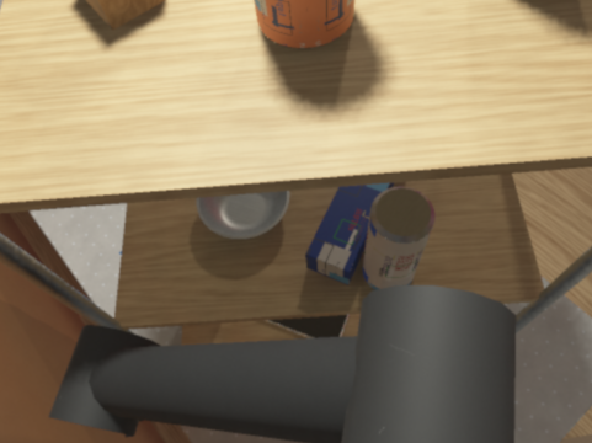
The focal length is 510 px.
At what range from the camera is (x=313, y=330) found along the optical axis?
30.52 inches

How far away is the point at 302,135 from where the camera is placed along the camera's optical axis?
12.10 inches

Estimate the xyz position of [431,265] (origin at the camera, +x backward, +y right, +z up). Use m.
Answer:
(-0.542, 0.143, -0.046)

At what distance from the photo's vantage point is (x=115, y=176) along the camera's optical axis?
0.994 feet

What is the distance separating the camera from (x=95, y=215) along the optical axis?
0.916 metres

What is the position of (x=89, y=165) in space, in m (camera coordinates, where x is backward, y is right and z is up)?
(-0.308, -0.124, 0.034)

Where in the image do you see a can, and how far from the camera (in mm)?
(396,236), 414 mm

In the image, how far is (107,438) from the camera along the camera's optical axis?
0.988 meters

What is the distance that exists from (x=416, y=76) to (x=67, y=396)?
1.133 feet

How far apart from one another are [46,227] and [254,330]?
430 millimetres

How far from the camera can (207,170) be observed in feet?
0.986

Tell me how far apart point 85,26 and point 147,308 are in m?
0.291

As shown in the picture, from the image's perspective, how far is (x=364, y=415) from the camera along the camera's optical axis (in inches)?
7.92

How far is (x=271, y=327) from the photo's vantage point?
790mm
